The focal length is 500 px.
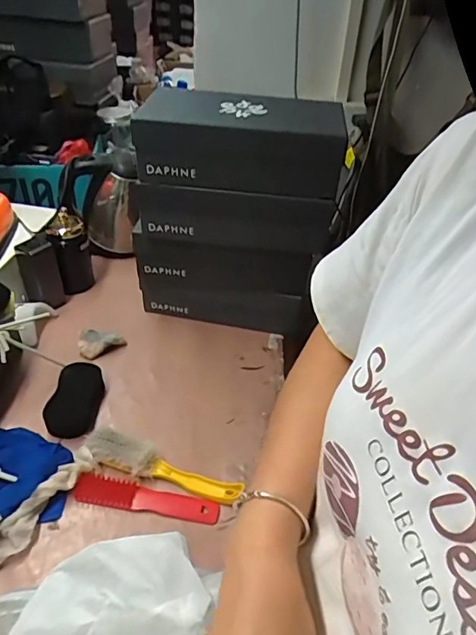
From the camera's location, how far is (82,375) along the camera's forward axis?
0.772 meters

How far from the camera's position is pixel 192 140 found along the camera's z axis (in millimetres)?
675

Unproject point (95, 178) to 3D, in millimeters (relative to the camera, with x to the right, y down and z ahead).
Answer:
(-287, -279, 1003)

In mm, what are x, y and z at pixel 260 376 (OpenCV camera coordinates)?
(38, 100, 840)

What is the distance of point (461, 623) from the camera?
0.201m

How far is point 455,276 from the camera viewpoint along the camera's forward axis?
0.259 meters

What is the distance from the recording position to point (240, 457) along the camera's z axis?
2.316 feet

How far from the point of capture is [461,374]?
23.3 centimetres

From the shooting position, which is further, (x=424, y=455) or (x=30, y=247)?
(x=30, y=247)

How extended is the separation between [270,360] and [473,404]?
643 millimetres

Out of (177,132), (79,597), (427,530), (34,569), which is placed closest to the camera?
(427,530)

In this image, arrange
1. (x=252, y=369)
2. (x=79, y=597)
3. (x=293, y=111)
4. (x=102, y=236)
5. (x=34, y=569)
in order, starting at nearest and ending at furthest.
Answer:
(x=79, y=597) < (x=34, y=569) < (x=293, y=111) < (x=252, y=369) < (x=102, y=236)

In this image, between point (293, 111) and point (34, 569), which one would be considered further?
point (293, 111)

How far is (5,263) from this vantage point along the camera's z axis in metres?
0.854

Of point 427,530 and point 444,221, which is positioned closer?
point 427,530

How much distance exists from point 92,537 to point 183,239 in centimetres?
44.8

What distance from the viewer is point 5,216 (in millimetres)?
951

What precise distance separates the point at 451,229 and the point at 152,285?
2.229 feet

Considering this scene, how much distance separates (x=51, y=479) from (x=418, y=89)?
3.097ft

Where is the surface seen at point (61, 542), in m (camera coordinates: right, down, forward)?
(-0.217, 0.277, 0.614)

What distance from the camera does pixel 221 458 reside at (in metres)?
0.704

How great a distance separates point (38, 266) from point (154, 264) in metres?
0.218

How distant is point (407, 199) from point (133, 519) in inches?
20.63
